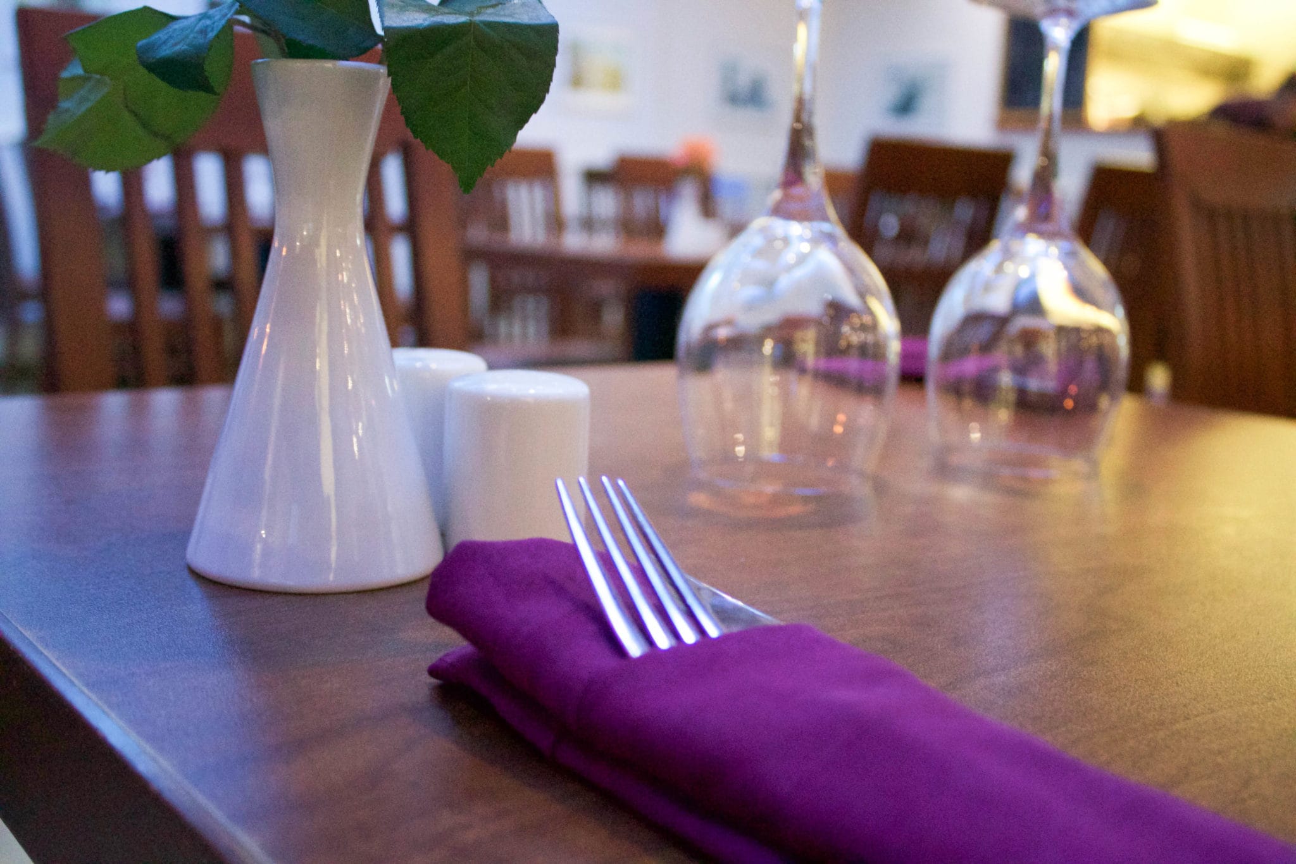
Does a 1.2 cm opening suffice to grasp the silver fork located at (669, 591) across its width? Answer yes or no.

No

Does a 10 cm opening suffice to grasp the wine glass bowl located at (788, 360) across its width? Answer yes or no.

Yes

